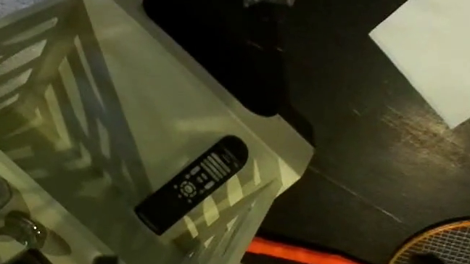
**Question:** In a mirror-image copy of this photo, is the remote @ (x=194, y=183) to the right or left of the silver spoon @ (x=24, y=230)?
**Answer:** left

**Question:** Someone directly in front of the camera, looking back at it, wants to face the silver spoon @ (x=24, y=230). Should they turn left or right?
**Answer:** right

**Question:** If you crop this photo from the top edge downward, is the silver spoon @ (x=24, y=230) the last of the two to be cut away, compared with the remote @ (x=194, y=183)?
**Answer:** yes

